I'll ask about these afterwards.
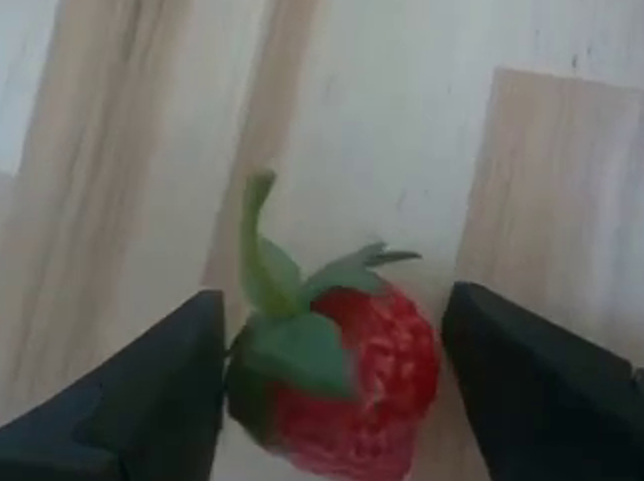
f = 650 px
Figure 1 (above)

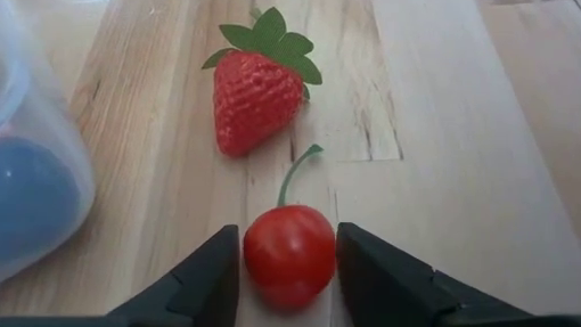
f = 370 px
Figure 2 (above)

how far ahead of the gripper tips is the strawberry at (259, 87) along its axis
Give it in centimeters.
2.2 cm
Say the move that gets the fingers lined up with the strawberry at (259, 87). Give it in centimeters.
0.9 cm to the left / 4.1 cm up
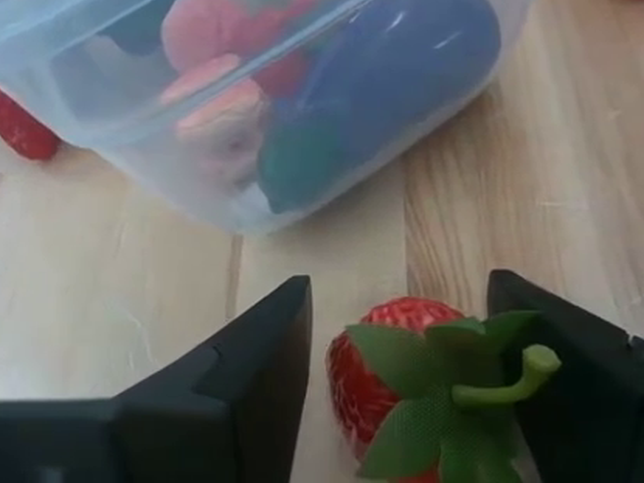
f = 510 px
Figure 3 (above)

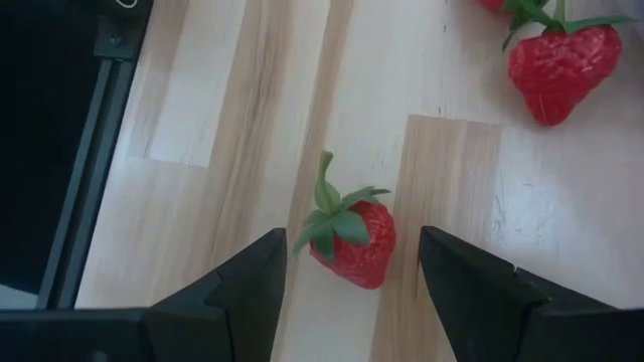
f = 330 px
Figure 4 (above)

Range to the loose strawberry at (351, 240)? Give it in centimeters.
11.4 cm
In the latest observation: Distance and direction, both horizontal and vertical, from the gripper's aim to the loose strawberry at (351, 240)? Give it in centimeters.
0.1 cm to the left / 0.3 cm down
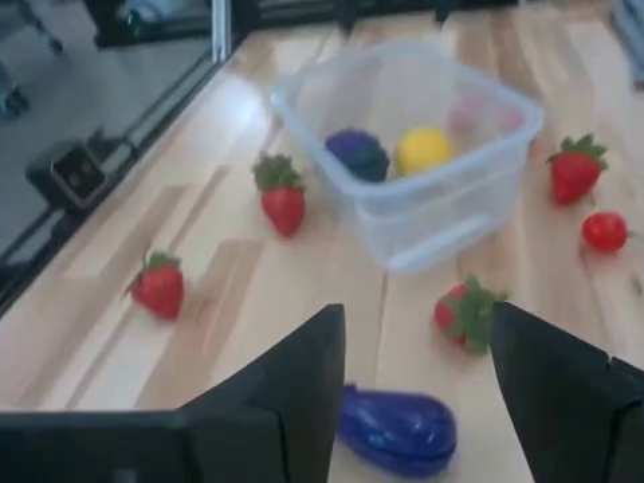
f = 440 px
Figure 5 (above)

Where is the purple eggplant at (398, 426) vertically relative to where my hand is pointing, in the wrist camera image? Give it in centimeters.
7.7 cm down
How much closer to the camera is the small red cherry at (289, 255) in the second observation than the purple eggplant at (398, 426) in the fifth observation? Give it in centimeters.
8.6 cm
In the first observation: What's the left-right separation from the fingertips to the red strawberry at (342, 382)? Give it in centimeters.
0.2 cm to the left
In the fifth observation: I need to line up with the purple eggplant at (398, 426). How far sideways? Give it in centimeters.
0.2 cm to the left
